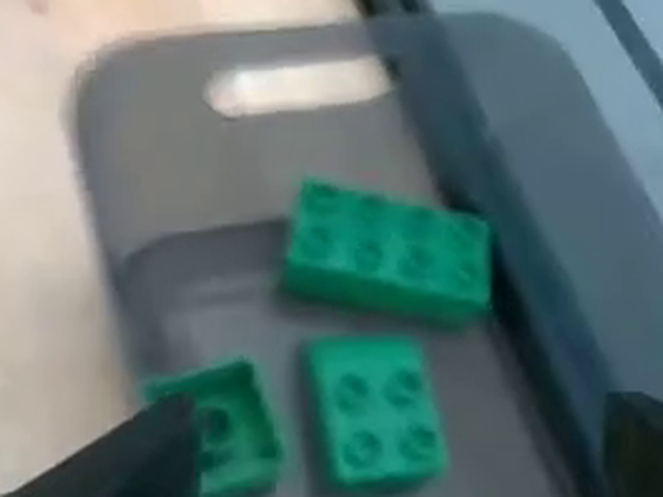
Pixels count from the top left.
Is the distance from the camera to the spot at pixel (x=609, y=11) smaller than the distance from the camera to the spot at pixel (x=335, y=242)? Answer in JSON.
=> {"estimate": false}
If I'm looking through this camera, how far away is the spot at pixel (x=408, y=350), in inches? No need to be exact. Answer in JSON.
=> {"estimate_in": 9}
The spot at pixel (x=259, y=309) from the spot at pixel (x=408, y=350), distance, in inches? No need to be exact. Answer in JSON.
=> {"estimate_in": 2}
